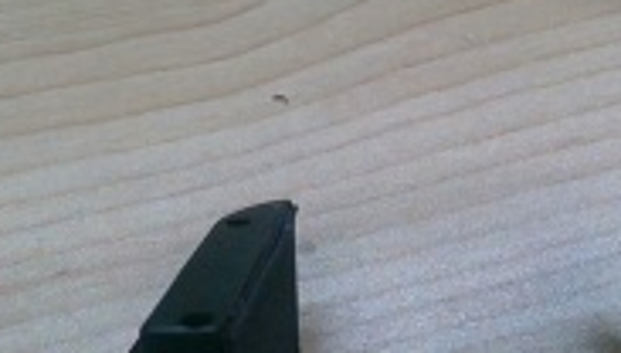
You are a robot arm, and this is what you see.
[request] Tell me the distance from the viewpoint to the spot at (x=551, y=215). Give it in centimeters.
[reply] roughly 11.7 cm
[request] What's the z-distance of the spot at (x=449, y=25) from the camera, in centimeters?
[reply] roughly 14.2 cm
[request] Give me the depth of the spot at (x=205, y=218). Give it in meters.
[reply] roughly 0.123 m
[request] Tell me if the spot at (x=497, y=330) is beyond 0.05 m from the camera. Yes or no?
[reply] yes
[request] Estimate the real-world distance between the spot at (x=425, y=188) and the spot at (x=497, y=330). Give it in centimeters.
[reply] roughly 2.7 cm
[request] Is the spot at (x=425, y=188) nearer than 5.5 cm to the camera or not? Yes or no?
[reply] no
